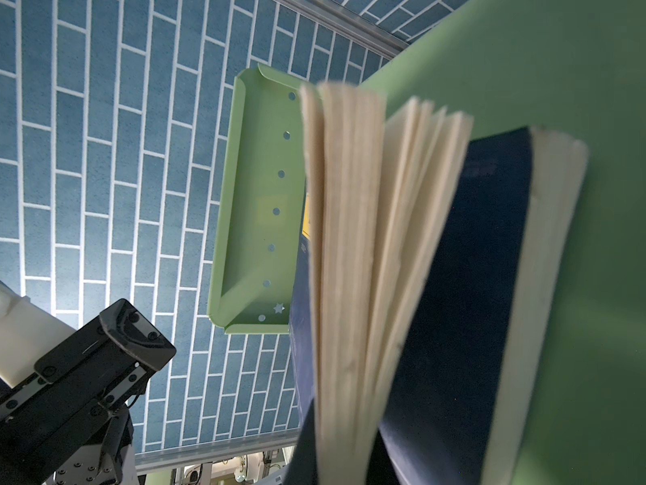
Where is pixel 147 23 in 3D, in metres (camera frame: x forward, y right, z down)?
(0.499, -0.299, -0.349)

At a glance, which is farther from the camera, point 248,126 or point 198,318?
point 198,318

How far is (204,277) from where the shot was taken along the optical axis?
0.63 meters

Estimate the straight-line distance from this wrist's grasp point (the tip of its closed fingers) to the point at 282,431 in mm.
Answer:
881

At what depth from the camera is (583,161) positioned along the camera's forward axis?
72 mm

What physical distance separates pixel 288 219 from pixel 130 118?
1.501 ft

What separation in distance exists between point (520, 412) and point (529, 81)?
10.0cm

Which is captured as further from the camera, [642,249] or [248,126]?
[248,126]

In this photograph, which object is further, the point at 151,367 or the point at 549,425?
the point at 151,367

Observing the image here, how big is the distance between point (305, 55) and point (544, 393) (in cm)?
67.0

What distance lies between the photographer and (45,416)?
200 mm

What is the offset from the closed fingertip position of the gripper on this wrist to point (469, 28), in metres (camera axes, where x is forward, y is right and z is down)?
(0.028, 0.060, -0.141)

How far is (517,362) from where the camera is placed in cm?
7.4

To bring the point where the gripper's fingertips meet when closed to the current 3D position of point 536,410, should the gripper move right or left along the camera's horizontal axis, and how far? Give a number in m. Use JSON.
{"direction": "right", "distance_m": 0.060}

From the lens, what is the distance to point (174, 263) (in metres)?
0.60

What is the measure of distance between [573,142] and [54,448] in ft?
1.07

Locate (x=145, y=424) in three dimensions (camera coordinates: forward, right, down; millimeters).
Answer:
(666, -427, 411)

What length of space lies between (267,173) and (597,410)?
0.742 feet

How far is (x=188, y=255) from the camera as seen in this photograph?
0.61 meters

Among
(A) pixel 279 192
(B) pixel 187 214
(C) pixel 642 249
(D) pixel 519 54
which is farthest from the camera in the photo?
(B) pixel 187 214

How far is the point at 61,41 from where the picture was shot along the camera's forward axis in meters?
0.47

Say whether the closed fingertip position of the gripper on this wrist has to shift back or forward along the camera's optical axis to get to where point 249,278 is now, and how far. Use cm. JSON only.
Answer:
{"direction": "forward", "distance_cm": 14.8}

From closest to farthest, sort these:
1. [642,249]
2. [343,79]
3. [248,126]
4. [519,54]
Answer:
[642,249]
[519,54]
[248,126]
[343,79]

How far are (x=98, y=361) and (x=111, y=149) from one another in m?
0.44

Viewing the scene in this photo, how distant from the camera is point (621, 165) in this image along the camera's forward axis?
6.6cm

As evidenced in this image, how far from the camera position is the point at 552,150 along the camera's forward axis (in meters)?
0.07

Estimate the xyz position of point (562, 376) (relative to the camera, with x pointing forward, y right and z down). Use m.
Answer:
(0.072, 0.067, 0.035)
